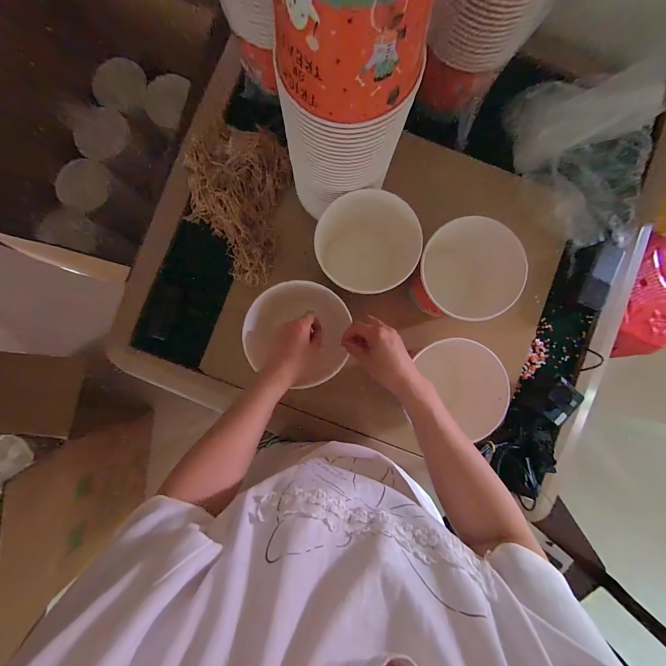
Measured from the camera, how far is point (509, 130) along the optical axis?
0.59m

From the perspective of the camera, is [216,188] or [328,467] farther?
[216,188]

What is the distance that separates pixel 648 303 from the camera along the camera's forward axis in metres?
0.78

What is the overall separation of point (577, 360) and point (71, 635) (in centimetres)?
76.9

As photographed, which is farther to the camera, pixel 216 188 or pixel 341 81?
pixel 216 188

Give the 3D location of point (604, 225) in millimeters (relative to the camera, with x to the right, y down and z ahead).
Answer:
(526, -209, 578)

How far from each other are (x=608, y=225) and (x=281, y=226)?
2.082 feet

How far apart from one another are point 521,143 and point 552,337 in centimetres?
39.0

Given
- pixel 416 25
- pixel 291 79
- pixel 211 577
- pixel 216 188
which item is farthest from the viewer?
pixel 216 188

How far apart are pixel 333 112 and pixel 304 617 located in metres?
0.44

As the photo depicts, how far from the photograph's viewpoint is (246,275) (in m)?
0.56

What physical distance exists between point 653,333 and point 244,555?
1074mm

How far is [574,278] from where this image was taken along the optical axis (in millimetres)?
596

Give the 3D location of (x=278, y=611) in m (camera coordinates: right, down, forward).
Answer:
(-0.034, 0.176, 0.189)

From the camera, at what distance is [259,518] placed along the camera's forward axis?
269mm

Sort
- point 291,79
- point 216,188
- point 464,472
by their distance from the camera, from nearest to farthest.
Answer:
point 291,79
point 464,472
point 216,188

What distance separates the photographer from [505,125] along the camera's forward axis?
0.59 m

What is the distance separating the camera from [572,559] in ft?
2.99

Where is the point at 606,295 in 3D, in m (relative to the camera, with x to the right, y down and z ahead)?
(0.530, -0.072, 0.577)

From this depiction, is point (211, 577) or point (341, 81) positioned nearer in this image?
point (211, 577)

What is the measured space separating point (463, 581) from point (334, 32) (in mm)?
452

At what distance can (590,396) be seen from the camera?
23.81 inches

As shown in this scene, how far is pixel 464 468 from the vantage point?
34.9 cm
